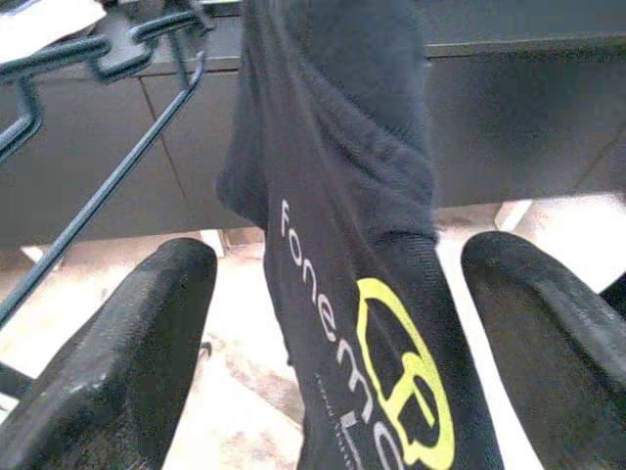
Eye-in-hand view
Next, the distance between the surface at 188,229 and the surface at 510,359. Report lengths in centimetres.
69.1 cm
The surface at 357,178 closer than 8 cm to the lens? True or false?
false
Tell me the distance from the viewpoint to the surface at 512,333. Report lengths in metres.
0.081 m
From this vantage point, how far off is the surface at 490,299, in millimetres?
88 mm
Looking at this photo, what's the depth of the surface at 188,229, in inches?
28.3 in
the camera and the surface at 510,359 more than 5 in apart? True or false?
false
